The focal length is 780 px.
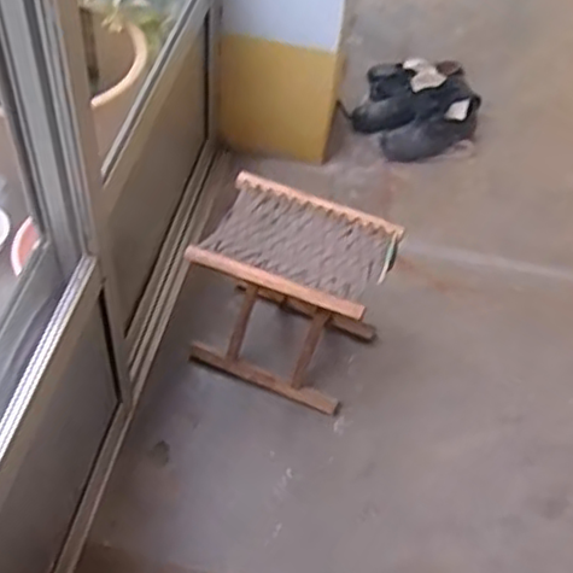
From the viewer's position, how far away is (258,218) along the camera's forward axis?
1.365 metres

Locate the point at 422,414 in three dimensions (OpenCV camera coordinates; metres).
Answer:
(0.261, 0.245, 1.489)

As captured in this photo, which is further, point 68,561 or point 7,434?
point 68,561

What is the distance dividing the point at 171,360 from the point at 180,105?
0.512m

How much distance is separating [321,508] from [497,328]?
1.830ft

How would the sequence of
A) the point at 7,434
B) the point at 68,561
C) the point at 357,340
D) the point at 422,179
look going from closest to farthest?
the point at 7,434 < the point at 68,561 < the point at 357,340 < the point at 422,179

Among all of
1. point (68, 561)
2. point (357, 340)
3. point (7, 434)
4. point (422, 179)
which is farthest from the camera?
point (422, 179)

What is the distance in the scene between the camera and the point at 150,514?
4.380 ft

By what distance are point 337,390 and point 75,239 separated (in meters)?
0.648

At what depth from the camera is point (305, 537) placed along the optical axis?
1.313 metres

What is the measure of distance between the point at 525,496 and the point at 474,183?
0.790 metres

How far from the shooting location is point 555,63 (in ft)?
7.106

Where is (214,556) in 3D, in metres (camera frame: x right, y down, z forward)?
(-0.122, 0.456, 1.295)

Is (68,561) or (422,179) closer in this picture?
(68,561)

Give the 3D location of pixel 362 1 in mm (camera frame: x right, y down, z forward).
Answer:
(217, -816, 2279)

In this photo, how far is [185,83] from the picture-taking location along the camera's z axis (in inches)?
60.54

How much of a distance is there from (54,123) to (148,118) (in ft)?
1.306

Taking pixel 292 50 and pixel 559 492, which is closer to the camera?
pixel 559 492

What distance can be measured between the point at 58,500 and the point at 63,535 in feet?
0.186

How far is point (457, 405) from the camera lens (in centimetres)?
150.5

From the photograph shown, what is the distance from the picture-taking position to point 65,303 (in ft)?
3.353

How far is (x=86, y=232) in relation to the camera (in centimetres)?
105.0

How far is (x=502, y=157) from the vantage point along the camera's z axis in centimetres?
192.8
